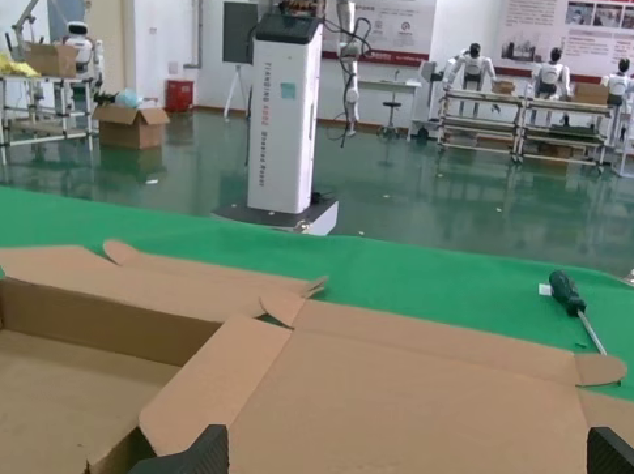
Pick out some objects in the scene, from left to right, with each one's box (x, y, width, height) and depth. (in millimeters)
brown cardboard box: [25, 43, 53, 35]; 4515 mm
white robot: [63, 21, 42, 69]; 5153 mm
brown cardboard box: [94, 104, 76, 46]; 5093 mm
red bin: [165, 80, 30, 32]; 7017 mm
black stool: [378, 94, 25, 44]; 6916 mm
white robot: [443, 43, 52, 73]; 6466 mm
brown cardboard box: [492, 80, 23, 15]; 6497 mm
screwdriver: [549, 270, 58, 85]; 660 mm
brown cardboard box: [573, 82, 36, 24]; 6331 mm

